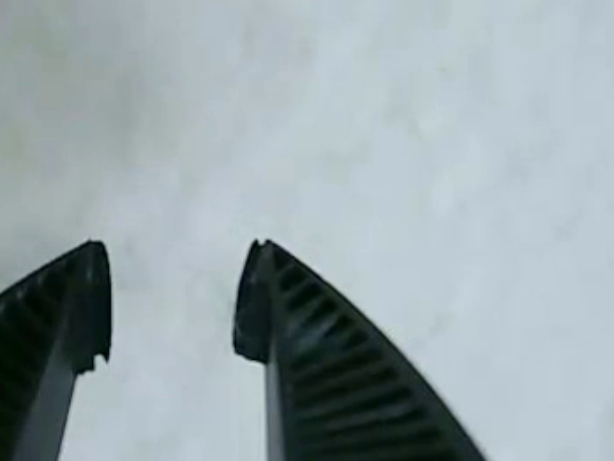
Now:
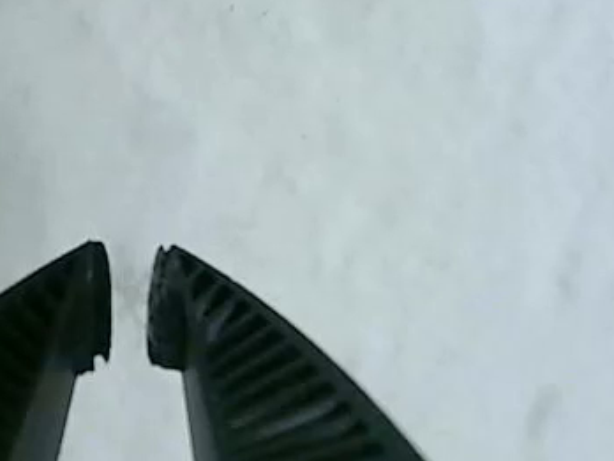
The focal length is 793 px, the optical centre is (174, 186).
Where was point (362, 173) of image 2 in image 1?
[499, 118]
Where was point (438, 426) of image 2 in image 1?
[516, 400]
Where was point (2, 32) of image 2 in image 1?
out of view
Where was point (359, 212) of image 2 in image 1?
[484, 162]
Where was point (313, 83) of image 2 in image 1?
[465, 4]
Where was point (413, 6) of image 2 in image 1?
out of view
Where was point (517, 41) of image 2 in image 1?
out of view
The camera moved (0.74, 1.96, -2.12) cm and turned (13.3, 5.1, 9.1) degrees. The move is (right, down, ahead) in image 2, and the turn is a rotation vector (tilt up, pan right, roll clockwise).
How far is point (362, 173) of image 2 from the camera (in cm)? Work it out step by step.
Match in image 1: (499, 118)
Lens distortion: small
Without the rotation = (499, 118) rotated by (-13.3, -5.1, -9.1) degrees = (419, 258)
Parallax in y = 258 - 173 = 85 px
Pixels from centre = 258 - 186 = 72 px
Depth = (focal length · move down - pixels from centre · move ahead) / parallax = (793 · 1.96 - 72 · (-2.12)) / 85 = (1554.28 - (-152.64)) / 85 = 1706.92 / 85 = 20.1 cm
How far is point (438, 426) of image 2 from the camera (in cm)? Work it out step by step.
Match in image 1: (516, 400)
Lens distortion: small
Without the rotation = (516, 400) rotated by (-13.3, -5.1, -9.1) degrees = (506, 545)
Parallax in y = 545 - 426 = 119 px
Pixels from centre = 545 - 186 = 359 px
Depth = (focal length · move down - pixels from centre · move ahead) / parallax = (793 · 1.96 - 359 · (-2.12)) / 119 = (1554.28 - (-761.08)) / 119 = 2315.36 / 119 = 19.5 cm
